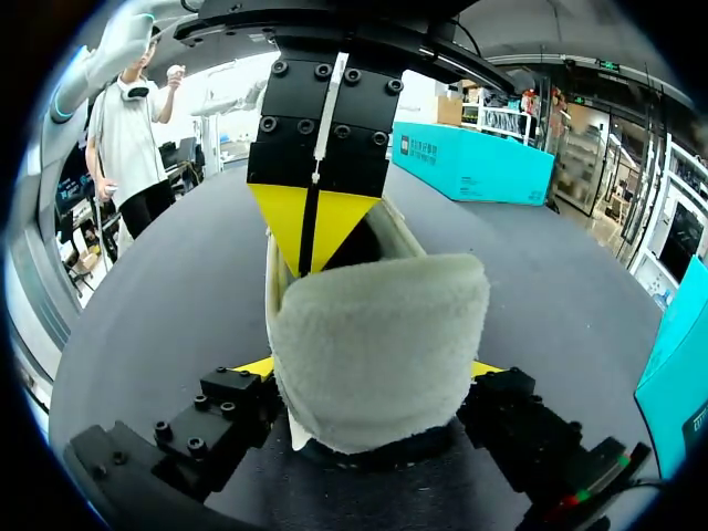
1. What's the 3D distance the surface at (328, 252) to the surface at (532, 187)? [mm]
554 millimetres
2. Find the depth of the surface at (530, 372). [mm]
132 millimetres
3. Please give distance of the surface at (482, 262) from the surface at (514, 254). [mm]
64 millimetres
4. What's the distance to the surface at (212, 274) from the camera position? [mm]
216 millimetres
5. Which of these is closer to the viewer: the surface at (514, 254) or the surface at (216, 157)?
The surface at (514, 254)
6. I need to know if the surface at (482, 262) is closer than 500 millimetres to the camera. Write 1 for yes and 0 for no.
1
